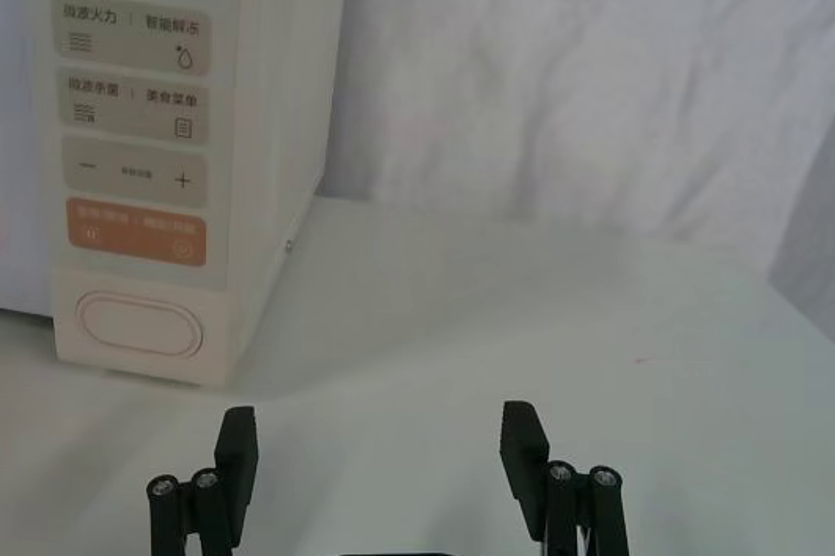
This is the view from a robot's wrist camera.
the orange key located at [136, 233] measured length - 5.8 centimetres.
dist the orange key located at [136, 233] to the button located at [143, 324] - 4.5 centimetres.
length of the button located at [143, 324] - 5.7 centimetres.
